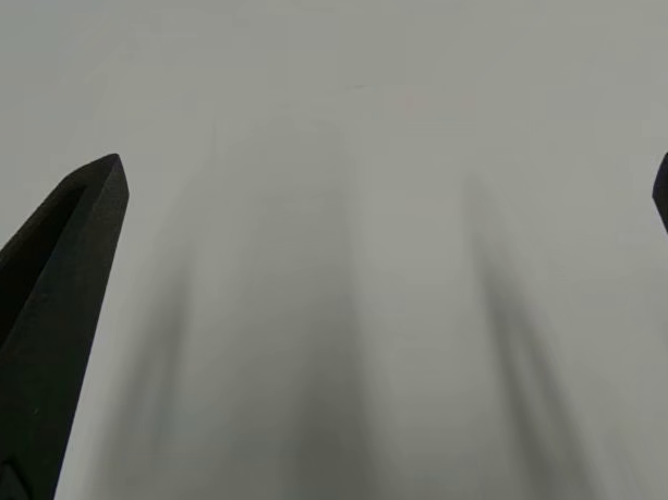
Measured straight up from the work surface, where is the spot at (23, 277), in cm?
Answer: approximately 11.4 cm
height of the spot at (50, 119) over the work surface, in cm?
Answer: approximately 0.0 cm
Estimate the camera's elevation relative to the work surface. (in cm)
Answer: approximately 17.8 cm
